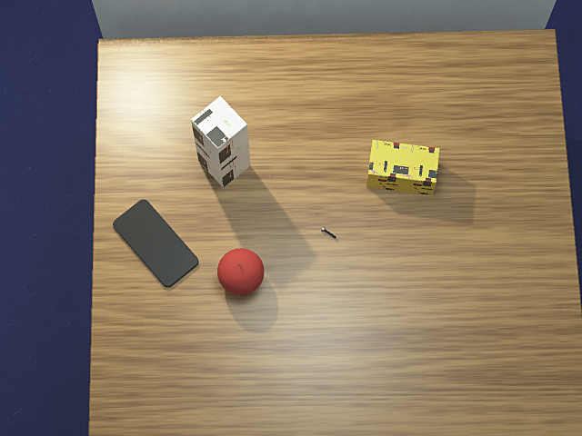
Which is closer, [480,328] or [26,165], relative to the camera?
[480,328]

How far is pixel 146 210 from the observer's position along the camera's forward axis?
2397 mm

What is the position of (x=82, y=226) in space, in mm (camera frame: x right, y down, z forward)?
(-498, 21, 3190)

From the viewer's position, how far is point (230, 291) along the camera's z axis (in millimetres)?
2313

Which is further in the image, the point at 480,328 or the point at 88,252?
the point at 88,252

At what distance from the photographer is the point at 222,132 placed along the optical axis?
88.18 inches

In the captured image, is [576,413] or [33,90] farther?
[33,90]

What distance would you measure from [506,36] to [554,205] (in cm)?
34.3

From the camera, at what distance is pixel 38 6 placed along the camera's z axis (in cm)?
337.3

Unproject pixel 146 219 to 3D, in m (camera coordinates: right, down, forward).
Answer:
(-0.258, 0.002, 2.392)

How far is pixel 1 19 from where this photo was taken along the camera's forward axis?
11.028 ft

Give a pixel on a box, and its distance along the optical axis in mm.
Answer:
[403, 167], 2358 mm

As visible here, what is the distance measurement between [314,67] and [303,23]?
16.5 centimetres

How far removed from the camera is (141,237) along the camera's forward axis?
7.811 feet

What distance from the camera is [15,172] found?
10.607ft

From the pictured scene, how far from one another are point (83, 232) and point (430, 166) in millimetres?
1117

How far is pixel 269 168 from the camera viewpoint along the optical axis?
2431 mm

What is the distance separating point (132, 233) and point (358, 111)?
47.3 centimetres
